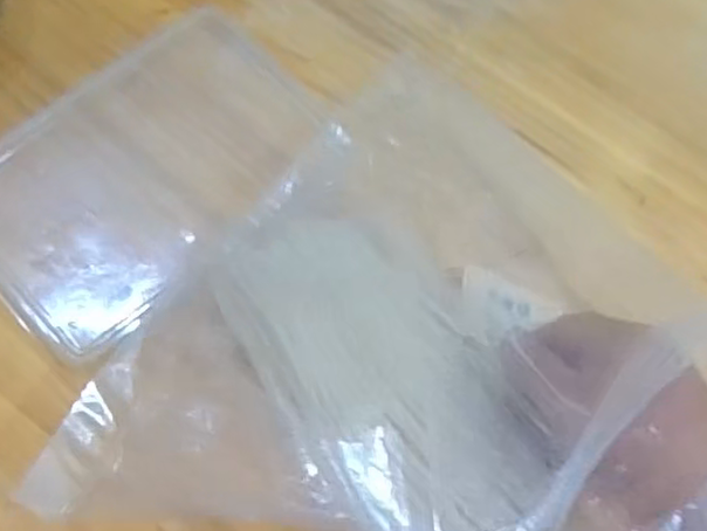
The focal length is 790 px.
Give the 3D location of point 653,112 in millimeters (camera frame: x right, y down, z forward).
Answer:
(170, -86, 527)

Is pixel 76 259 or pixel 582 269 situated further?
pixel 582 269

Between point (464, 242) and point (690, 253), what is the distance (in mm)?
127

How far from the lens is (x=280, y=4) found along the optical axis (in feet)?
1.71

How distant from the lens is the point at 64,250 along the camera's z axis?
0.43m

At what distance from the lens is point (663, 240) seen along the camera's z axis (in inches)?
19.52

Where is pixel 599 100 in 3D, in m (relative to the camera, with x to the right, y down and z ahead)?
(0.139, -0.094, 0.523)

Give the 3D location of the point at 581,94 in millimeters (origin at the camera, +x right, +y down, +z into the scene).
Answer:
(129, -98, 522)

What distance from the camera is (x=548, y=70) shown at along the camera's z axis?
522mm

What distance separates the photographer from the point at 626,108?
525mm

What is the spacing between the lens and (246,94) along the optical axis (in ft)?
1.60

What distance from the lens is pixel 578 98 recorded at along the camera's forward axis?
20.50 inches

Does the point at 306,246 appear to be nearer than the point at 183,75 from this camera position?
Yes

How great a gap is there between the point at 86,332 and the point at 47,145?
0.12 metres

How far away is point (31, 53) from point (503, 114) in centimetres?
28.6

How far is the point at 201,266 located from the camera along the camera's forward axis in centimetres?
40.4

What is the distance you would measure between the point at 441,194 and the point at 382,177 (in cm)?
3.6

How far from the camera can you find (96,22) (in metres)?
0.49

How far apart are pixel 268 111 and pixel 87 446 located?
9.27 inches

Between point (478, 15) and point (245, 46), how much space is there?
0.14m
